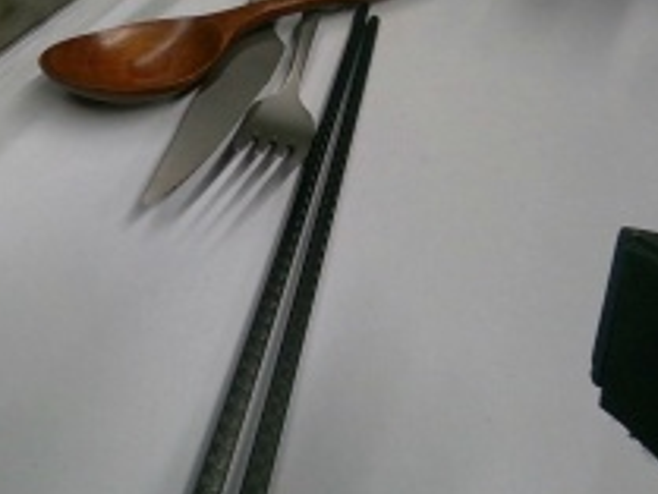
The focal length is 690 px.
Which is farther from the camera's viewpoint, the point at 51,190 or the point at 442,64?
the point at 442,64

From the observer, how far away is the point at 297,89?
0.242m

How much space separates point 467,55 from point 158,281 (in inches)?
6.59

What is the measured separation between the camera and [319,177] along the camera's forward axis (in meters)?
0.220

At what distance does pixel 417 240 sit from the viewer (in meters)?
0.215

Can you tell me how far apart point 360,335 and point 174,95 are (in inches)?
4.12

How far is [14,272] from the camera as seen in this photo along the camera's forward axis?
0.173 meters

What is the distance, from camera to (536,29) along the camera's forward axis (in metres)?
0.306

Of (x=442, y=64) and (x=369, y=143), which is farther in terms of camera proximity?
(x=442, y=64)

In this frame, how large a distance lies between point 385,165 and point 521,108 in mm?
68

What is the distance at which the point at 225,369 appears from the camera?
172 mm

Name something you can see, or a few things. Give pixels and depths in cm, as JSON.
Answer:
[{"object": "fork", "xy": [281, 111], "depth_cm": 23.2}, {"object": "glossy reddish-brown spoon", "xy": [196, 39], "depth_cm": 23.1}, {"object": "knife", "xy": [237, 86], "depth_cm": 23.0}]

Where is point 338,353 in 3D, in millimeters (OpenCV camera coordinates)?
(2, 28, 183)

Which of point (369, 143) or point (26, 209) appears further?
point (369, 143)

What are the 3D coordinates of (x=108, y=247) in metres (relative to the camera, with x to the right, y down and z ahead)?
(-0.062, 0.000, 0.185)

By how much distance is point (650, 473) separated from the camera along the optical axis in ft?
0.605

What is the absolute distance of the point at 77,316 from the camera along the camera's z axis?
169 millimetres
